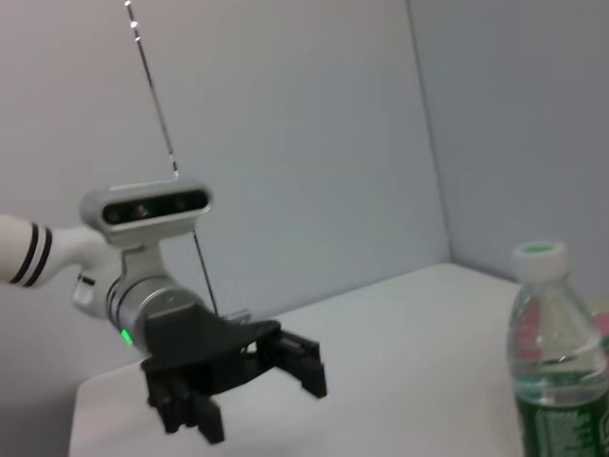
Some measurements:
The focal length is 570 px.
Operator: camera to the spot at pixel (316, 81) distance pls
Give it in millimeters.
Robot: 843mm.
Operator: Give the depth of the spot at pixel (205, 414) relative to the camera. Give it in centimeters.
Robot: 35.3cm.
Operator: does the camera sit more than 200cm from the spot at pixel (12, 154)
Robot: No.
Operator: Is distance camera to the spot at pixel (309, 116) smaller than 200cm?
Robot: Yes.
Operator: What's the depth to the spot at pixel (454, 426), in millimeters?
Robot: 507mm.
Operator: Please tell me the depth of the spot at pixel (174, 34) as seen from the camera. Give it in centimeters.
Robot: 77.4cm.
